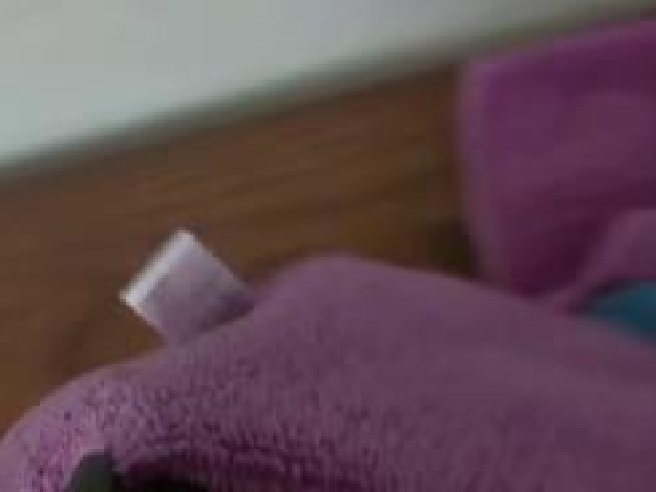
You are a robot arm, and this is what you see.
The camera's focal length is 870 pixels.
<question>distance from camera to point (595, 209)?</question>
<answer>about 308 millimeters</answer>
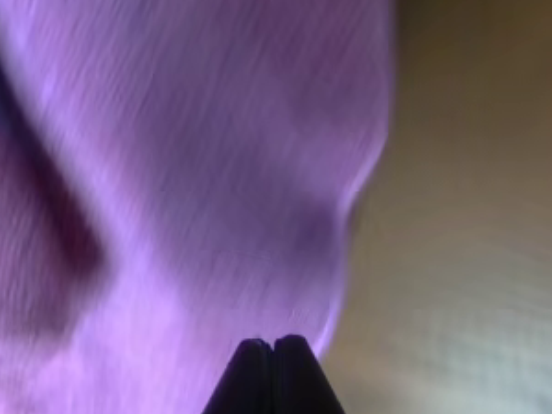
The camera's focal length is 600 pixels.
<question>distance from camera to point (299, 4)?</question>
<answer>about 126 millimeters</answer>
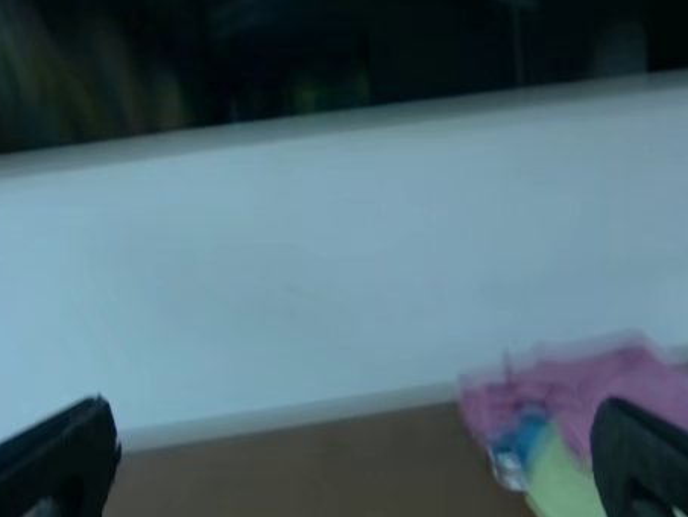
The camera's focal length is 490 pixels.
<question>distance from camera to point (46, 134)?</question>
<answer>about 708 millimeters</answer>
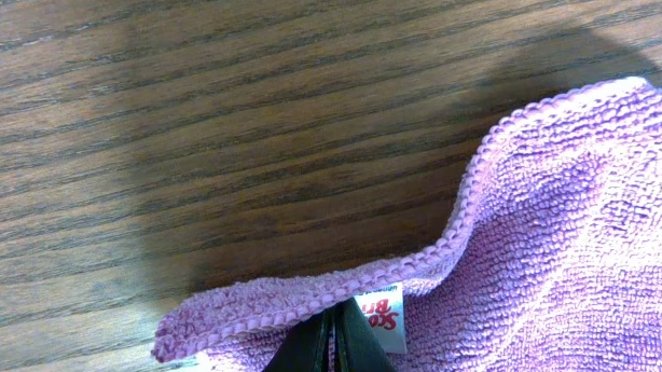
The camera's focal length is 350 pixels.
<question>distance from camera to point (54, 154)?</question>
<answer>about 79 millimeters</answer>
